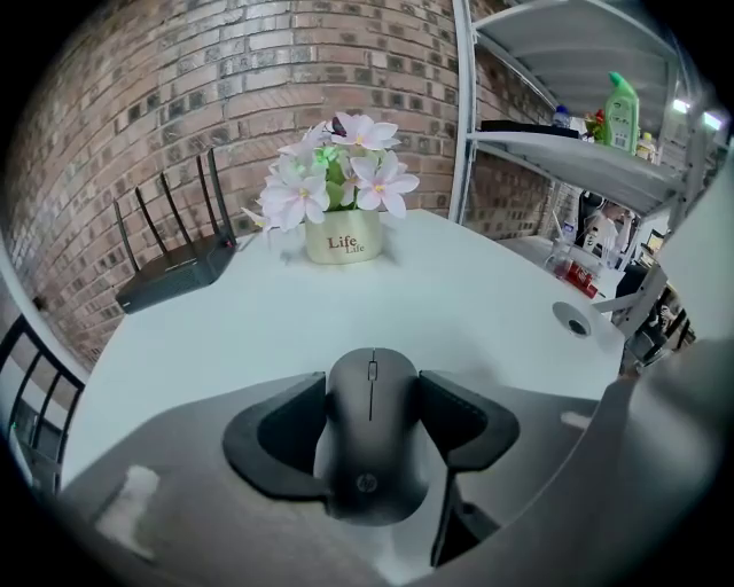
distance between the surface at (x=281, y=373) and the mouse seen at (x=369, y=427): 0.080 metres
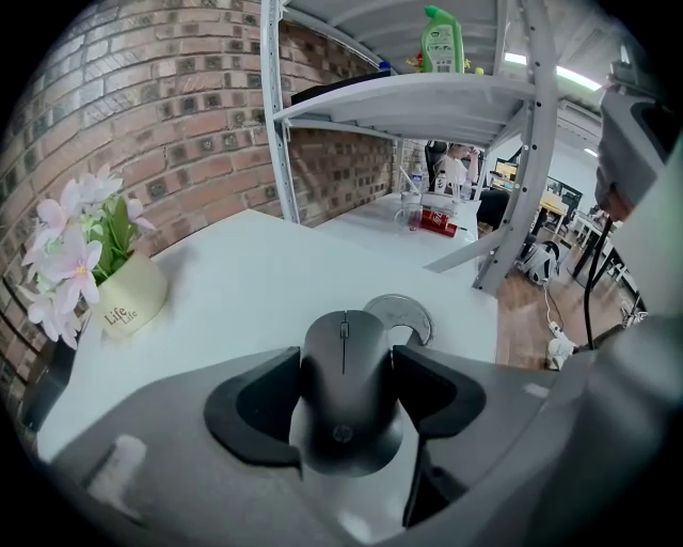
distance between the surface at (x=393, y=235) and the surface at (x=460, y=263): 0.342 metres
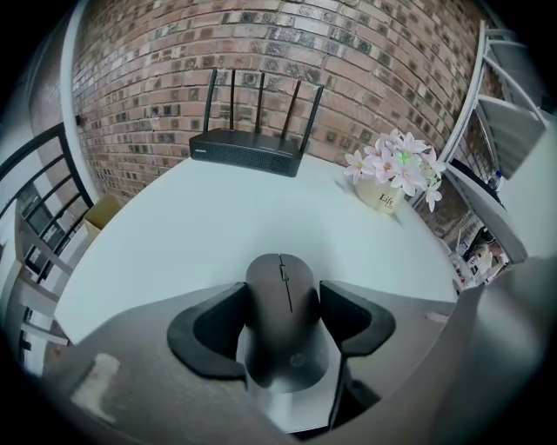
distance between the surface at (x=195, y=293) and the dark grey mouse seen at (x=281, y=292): 0.067 metres
